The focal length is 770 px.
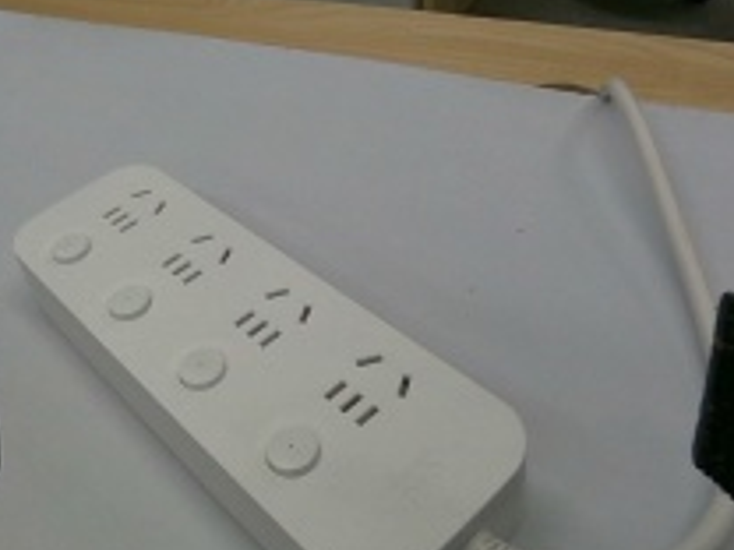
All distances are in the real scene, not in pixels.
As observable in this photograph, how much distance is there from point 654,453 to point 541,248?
0.093 metres

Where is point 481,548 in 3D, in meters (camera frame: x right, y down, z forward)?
(0.028, 0.069, 0.200)

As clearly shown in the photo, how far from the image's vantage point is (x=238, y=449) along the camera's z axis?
0.214 metres

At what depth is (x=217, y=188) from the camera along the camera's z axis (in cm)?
35.2

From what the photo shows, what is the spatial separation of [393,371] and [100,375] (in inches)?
4.59

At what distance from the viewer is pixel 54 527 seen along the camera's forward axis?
9.16 inches

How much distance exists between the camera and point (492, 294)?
294 millimetres

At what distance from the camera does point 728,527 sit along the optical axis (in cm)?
21.7

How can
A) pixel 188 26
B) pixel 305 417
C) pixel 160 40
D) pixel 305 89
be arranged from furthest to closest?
pixel 188 26 → pixel 160 40 → pixel 305 89 → pixel 305 417

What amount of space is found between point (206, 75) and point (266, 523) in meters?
0.295

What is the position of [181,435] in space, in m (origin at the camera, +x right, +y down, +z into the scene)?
(-0.057, 0.049, 0.229)

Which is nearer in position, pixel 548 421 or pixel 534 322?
pixel 548 421

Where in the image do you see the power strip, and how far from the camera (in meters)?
(266, 368), 0.234 meters

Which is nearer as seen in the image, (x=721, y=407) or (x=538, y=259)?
(x=721, y=407)

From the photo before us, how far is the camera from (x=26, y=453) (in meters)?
0.253

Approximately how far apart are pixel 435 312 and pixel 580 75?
20.3 centimetres

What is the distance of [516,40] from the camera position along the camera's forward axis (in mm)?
458

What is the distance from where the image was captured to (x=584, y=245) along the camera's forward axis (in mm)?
308
